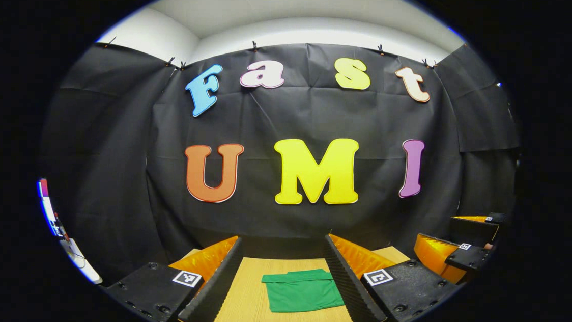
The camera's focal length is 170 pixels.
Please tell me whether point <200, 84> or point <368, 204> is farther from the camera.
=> Point <200, 84>.
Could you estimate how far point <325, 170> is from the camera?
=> 61.0 centimeters.
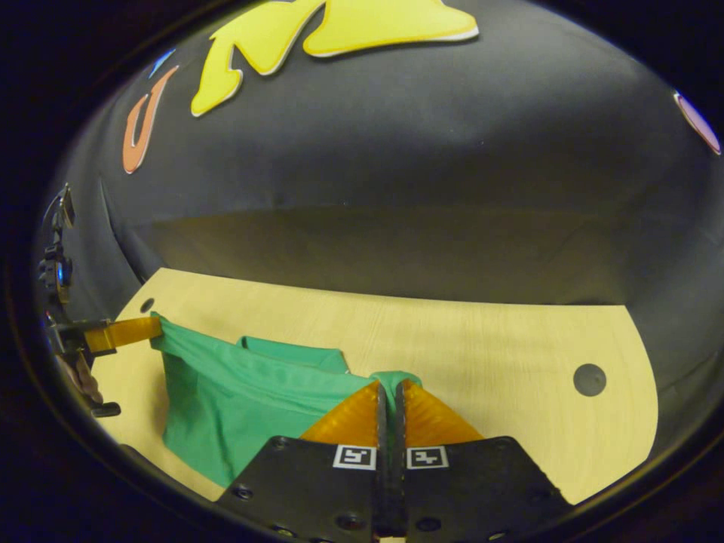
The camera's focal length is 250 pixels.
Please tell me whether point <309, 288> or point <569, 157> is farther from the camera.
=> Point <309, 288>.
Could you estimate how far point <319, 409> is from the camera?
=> 20.7 centimeters.
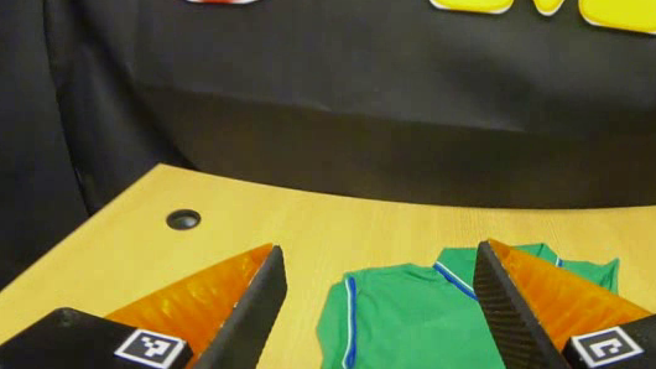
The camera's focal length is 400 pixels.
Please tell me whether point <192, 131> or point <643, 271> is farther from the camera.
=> Point <192, 131>.
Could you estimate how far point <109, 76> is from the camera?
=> 59.8 centimeters.
